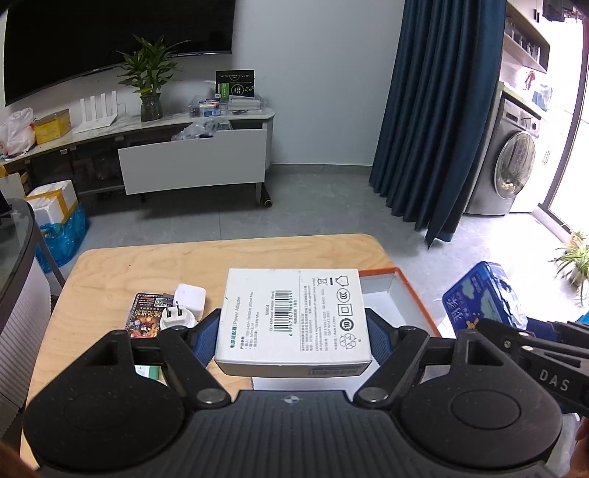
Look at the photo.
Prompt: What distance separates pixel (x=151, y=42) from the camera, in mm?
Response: 880mm

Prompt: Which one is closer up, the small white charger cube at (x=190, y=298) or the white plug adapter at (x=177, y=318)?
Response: the white plug adapter

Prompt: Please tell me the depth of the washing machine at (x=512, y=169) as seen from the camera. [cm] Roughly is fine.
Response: 141cm

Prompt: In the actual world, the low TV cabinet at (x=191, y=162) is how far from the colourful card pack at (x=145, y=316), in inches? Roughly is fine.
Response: 33in

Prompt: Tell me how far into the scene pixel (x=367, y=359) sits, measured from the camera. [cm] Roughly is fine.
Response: 12cm

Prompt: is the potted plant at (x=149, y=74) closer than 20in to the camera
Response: no

